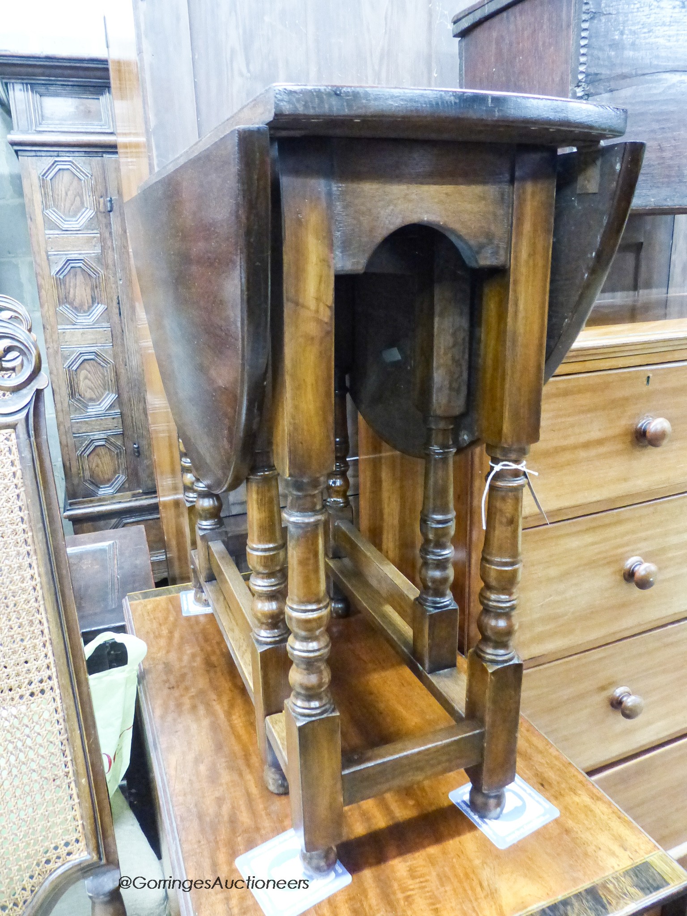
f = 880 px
In camera coordinates, the surface at column 235, row 19 has a depth of 52.5 inches.
From the lens, the turned table leg near column 305, row 489 is about 31.6 inches away.
A straight line from the white plastic bag near column 115, row 704 to the white string tie near column 509, row 468 would be 27.3 inches long.
The white plastic bag has a depth from the camera of 48.8 inches.
In this image, the depth of the white string tie is roughly 34.6 inches.
From the lens, the surface at column 350, row 18 is about 55.1 inches away.
